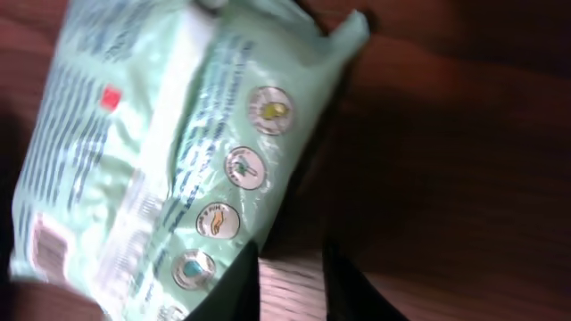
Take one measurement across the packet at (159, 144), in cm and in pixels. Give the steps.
Real size ≈ 8.3 cm
Endpoints: (39, 110), (296, 183)
Size in the image = √((296 − 39)² + (183 − 110)²) = 267 px
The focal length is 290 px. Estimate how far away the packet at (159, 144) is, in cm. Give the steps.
Depth = focal length × real size ÷ size in the image = 290 × 8.3 ÷ 267 = 9.0 cm
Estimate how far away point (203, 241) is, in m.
0.084
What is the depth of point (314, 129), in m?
0.091
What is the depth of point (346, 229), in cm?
9.5
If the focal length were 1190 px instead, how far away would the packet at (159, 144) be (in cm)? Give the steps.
Depth = focal length × real size ÷ size in the image = 1190 × 8.3 ÷ 267 = 37.0 cm
